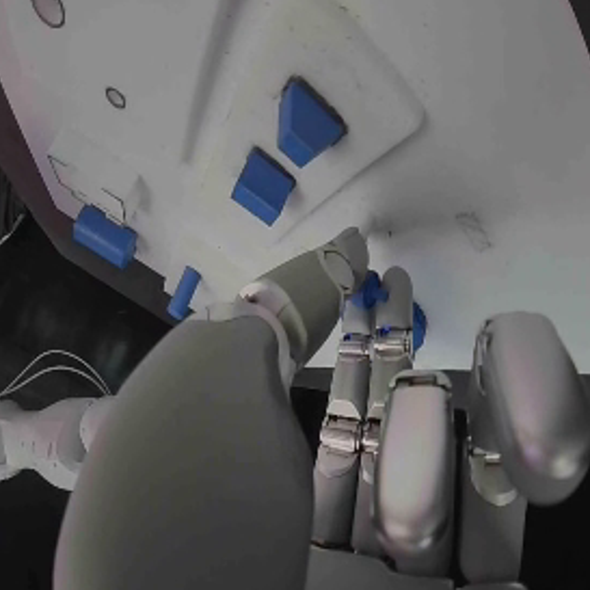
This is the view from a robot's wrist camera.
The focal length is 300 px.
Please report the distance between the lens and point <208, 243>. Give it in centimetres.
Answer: 22.1 cm
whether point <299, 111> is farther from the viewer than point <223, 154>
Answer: no
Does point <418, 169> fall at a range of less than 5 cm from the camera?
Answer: no
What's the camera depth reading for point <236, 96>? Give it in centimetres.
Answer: 10.6 cm
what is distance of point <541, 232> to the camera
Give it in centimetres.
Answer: 9.5 cm
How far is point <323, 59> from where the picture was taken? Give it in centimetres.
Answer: 8.3 cm
